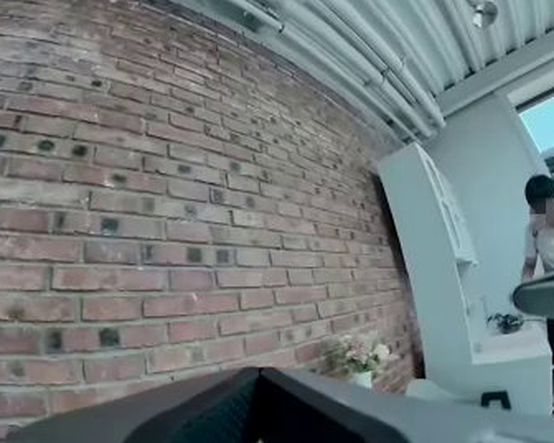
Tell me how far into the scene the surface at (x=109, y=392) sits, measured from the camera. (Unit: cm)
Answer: About 34.0 cm
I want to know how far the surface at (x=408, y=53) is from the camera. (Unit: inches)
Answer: About 68.7 in
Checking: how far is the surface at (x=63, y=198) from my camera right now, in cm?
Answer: About 41.2 cm
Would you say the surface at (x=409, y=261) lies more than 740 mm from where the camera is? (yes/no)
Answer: Yes
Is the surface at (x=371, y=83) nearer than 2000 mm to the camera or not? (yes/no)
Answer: Yes
